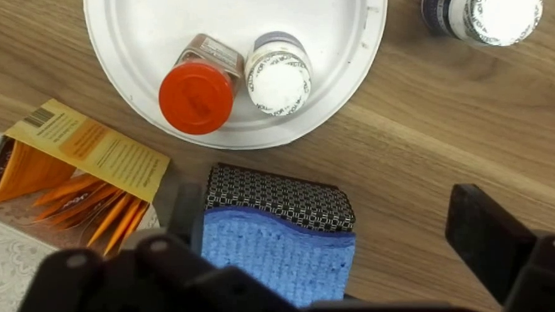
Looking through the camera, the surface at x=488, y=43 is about 28.5 cm away.
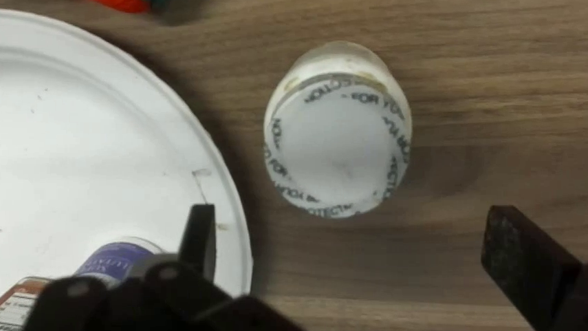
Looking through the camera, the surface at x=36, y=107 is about 23.1 cm away.
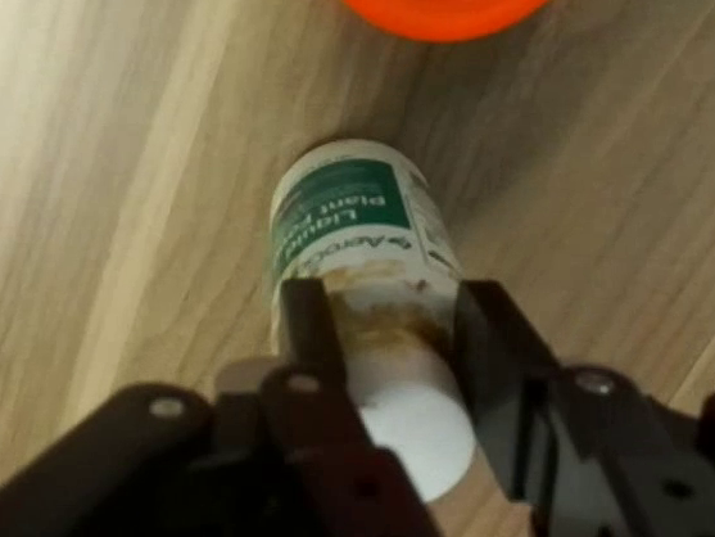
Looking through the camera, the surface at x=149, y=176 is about 24.1 cm away.
